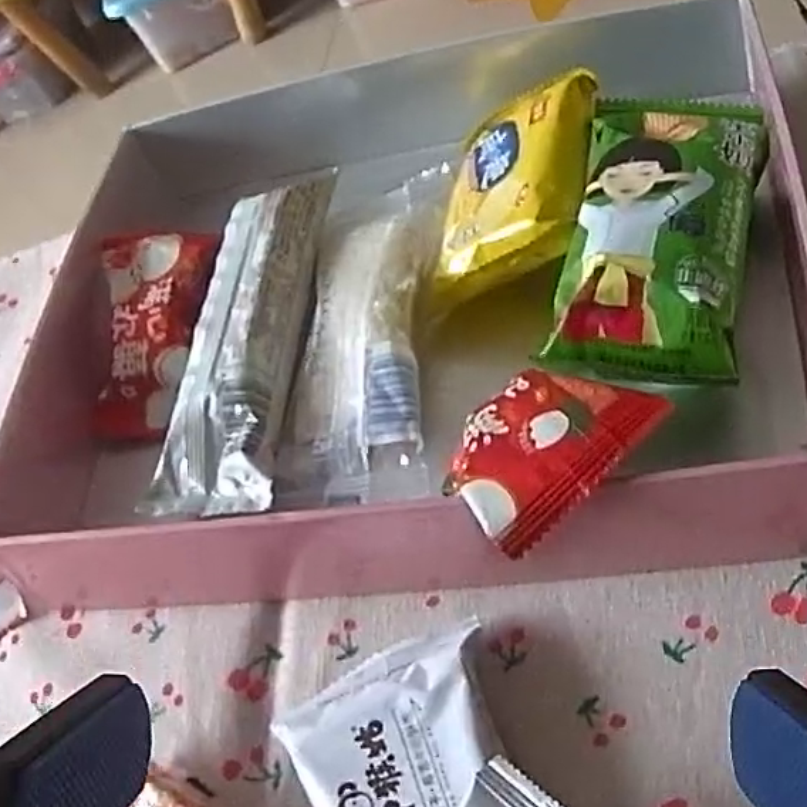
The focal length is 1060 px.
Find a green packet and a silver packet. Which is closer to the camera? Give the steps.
Green packet: at (655, 264), depth ≈ 27.2 cm
Silver packet: at (213, 469), depth ≈ 31.5 cm
Depths: 27.2 < 31.5
Closer to the camera: green packet
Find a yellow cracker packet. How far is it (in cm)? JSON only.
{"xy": [513, 199], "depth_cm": 31.9}
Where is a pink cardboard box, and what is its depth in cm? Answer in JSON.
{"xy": [742, 475], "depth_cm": 23.3}
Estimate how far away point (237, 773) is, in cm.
27.7
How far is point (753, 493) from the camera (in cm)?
23.8
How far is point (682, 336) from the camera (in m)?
0.270
